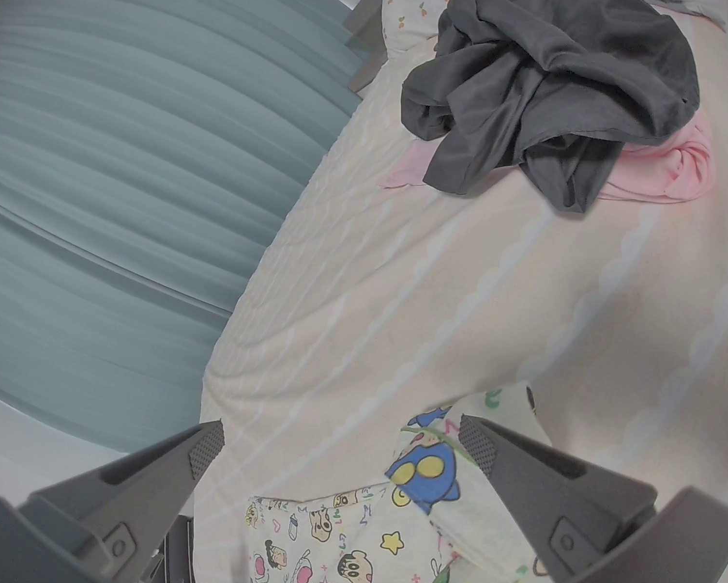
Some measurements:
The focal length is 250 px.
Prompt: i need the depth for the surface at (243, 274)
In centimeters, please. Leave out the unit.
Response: 118.0

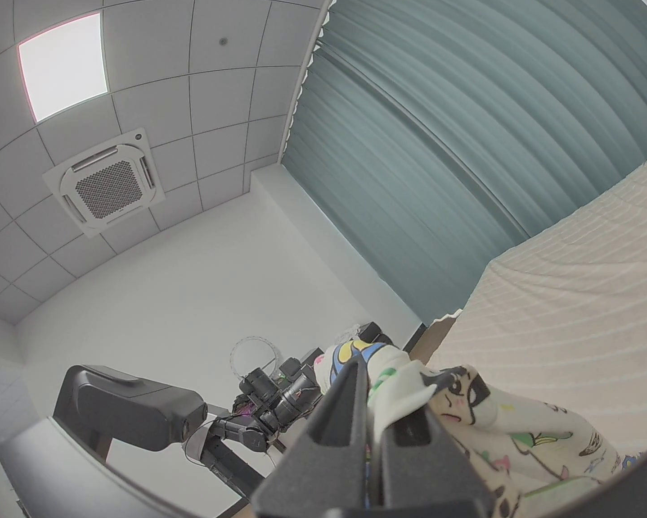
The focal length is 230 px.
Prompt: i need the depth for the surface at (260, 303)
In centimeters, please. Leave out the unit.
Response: 263.9

